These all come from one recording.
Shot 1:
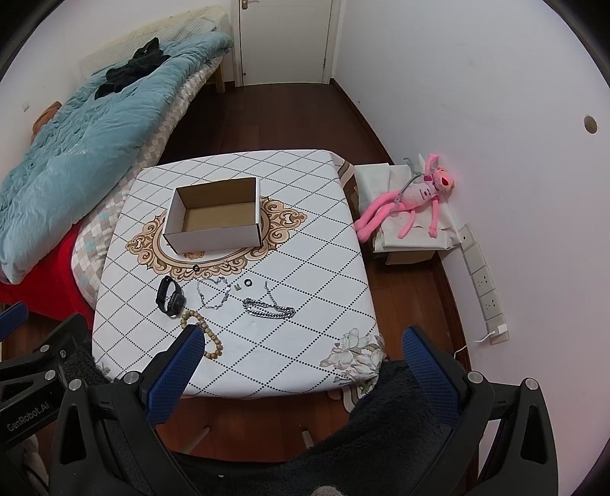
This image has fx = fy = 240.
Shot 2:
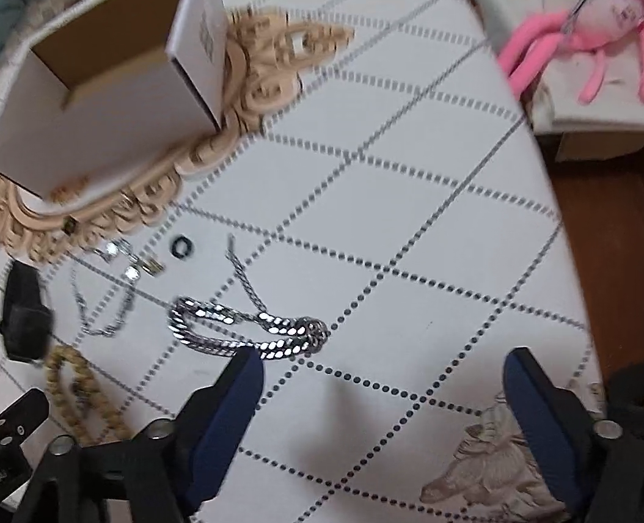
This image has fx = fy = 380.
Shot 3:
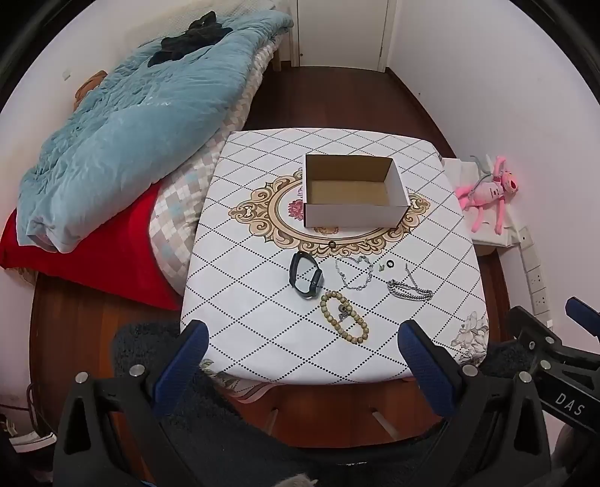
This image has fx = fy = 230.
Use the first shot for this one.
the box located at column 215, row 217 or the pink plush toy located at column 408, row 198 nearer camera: box
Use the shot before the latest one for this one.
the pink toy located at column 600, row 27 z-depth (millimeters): 421
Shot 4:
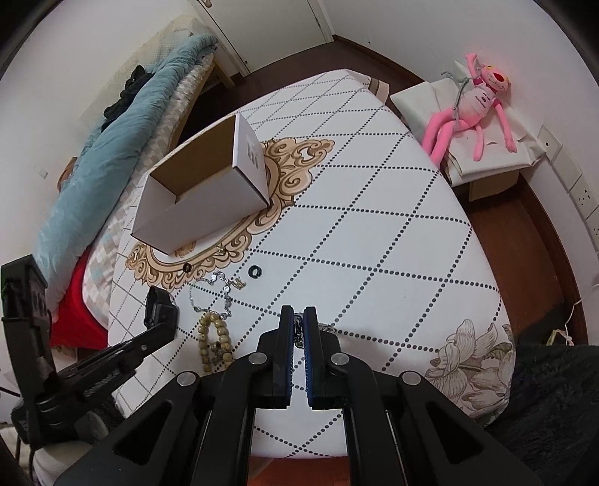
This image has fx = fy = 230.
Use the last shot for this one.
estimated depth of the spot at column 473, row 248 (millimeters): 156
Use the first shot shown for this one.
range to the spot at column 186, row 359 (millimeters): 86
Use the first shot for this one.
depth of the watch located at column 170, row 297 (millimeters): 378
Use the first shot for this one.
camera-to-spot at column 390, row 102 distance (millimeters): 1016
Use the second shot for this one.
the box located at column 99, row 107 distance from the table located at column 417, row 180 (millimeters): 188
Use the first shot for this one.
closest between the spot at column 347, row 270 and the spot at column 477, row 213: spot at column 347, row 270
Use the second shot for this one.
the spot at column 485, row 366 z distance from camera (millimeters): 166
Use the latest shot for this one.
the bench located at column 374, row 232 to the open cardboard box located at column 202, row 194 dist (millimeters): 172
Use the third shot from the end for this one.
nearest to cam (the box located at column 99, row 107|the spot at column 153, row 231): box located at column 99, row 107
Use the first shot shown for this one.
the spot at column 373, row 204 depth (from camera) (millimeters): 813
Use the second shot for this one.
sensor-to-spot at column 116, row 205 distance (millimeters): 225
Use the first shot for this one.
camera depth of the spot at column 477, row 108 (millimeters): 489
